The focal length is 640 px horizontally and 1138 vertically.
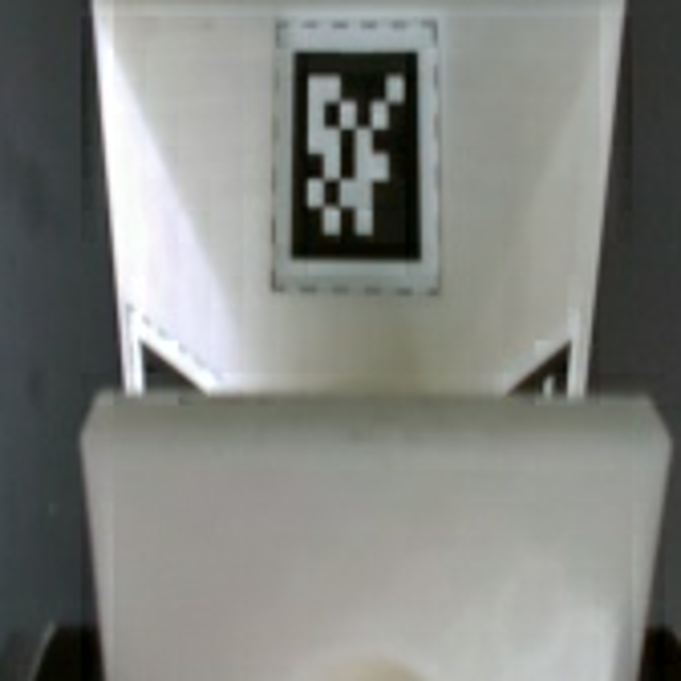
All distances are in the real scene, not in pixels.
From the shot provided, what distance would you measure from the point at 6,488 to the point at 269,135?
0.274ft

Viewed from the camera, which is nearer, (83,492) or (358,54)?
(358,54)

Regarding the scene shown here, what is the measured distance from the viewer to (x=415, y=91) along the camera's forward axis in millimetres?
89

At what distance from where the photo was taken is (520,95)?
0.090m

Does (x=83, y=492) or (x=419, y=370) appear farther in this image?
(x=83, y=492)

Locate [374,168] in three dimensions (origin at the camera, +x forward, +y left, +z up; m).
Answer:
(0.090, -0.005, 0.014)

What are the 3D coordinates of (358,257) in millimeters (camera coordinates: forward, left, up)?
(91, -3, 7)

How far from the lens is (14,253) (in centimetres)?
12.2

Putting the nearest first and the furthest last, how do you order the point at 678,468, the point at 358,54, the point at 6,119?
the point at 358,54 → the point at 6,119 → the point at 678,468

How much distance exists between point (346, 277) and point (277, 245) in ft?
0.033

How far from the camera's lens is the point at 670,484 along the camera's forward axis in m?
0.137

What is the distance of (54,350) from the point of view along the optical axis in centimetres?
12.7

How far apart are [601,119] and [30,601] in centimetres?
12.8

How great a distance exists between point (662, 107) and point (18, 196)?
120 millimetres

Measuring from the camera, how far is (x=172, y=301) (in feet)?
0.303

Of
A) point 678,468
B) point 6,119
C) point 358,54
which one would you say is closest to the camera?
point 358,54

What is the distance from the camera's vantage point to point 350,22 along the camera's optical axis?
3.46 inches

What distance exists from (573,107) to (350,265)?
0.033 m

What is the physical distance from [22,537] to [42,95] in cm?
5.6

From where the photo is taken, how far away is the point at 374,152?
90mm

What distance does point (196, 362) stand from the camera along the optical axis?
93 mm

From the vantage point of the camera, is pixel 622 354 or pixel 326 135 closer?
pixel 326 135

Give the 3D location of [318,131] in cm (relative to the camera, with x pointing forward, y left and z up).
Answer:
(8.9, 0.3, 1.6)
